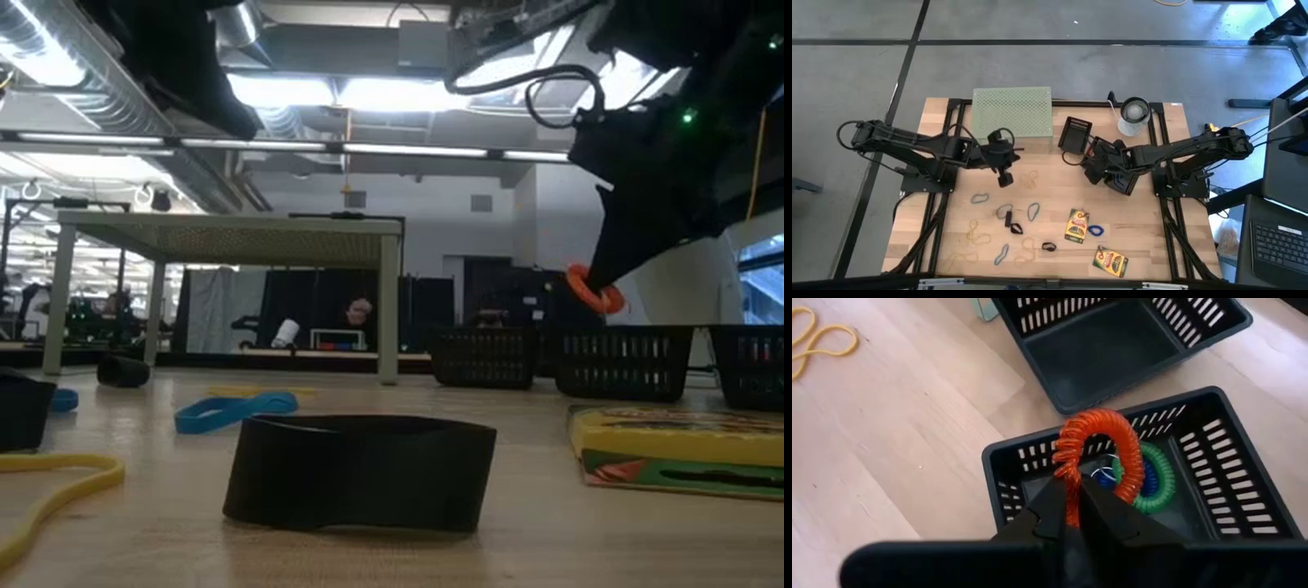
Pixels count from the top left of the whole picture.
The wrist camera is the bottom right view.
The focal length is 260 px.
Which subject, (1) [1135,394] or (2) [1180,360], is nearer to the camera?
(2) [1180,360]

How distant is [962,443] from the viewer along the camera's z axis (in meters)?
0.21

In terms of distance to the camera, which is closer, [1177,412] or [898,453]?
[1177,412]

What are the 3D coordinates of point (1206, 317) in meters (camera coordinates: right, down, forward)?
(0.125, -0.098, 0.205)

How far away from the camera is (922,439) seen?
0.683 feet

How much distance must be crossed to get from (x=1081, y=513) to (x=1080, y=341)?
182mm

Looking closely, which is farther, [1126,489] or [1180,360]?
[1180,360]

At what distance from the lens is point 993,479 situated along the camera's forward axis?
0.14m

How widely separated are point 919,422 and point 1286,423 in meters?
0.30

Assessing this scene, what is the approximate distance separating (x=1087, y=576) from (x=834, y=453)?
213mm

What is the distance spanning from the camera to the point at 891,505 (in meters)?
0.19

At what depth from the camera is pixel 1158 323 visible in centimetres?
24.2

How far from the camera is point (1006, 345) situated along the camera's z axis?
235mm

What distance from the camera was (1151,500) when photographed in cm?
17.5

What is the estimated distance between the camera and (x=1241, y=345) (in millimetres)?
239

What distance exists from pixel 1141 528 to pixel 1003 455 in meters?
0.11

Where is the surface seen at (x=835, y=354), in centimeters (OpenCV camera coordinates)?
(-18.7, -7.7, 22.8)
